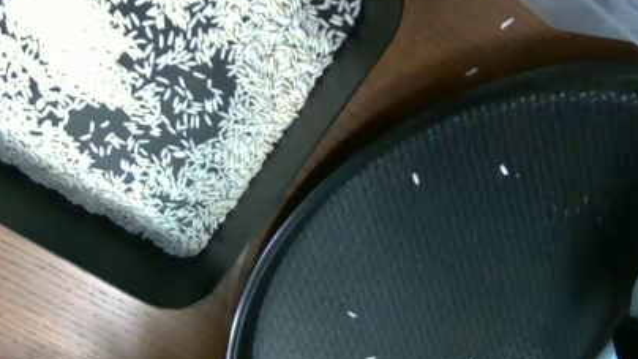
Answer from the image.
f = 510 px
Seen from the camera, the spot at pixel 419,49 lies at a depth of 10 inches.
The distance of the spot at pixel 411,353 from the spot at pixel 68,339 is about 8 inches.
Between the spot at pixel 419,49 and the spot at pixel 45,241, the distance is 8 inches.
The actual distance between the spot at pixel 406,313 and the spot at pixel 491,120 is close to 5 inches.
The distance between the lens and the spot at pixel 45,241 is 9 inches.
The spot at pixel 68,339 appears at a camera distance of 11 inches.
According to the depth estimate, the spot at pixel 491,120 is 11 inches from the camera.
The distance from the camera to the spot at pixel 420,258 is 11 inches.
